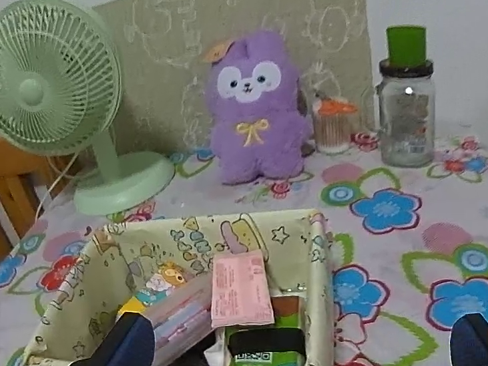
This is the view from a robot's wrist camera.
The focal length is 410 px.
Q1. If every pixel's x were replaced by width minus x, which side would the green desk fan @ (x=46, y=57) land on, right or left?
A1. right

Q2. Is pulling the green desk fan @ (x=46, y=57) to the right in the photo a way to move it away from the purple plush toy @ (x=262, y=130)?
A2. no

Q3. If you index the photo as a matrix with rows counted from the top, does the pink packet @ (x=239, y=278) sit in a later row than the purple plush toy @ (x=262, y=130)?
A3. yes

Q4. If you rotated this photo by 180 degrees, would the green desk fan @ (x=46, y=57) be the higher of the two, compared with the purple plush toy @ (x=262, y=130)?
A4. no

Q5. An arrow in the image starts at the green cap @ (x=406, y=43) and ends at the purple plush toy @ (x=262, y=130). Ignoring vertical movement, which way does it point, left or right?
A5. left

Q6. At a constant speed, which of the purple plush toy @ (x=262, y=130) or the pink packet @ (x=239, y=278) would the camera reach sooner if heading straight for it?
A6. the pink packet

